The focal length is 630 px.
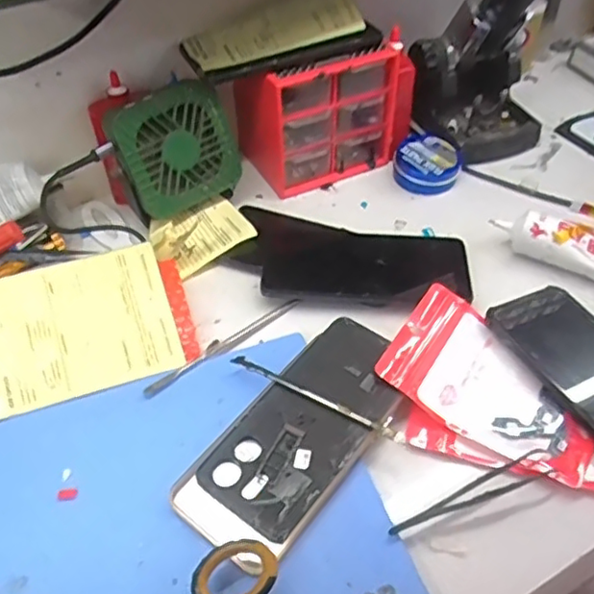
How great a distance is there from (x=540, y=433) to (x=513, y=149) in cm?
33.4

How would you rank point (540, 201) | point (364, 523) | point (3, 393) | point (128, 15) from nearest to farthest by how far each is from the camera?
point (364, 523)
point (3, 393)
point (128, 15)
point (540, 201)

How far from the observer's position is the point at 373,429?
408 millimetres

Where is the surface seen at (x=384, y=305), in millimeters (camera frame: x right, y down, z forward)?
(69, 6, 493)

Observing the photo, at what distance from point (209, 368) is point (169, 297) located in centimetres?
6.9

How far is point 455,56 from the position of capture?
0.63m

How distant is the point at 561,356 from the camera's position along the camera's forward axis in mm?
451

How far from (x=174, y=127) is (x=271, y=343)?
8.06 inches

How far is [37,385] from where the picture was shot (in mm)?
444

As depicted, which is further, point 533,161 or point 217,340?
point 533,161

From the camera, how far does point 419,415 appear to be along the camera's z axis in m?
0.43

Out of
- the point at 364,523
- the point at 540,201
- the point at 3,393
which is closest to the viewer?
the point at 364,523

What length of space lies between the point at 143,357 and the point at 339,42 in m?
0.33

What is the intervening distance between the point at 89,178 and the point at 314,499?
0.38 metres

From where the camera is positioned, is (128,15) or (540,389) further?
(128,15)

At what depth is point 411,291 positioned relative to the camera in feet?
1.64

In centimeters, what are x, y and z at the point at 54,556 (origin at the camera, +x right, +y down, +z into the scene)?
(-14.3, 15.3, 36.9)

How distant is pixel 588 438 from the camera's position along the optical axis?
414 millimetres

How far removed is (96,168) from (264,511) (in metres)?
0.38

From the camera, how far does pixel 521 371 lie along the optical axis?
0.46 meters

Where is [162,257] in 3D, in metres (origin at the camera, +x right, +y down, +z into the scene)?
(-0.108, -0.032, 0.506)

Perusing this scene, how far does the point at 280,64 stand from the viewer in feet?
1.78
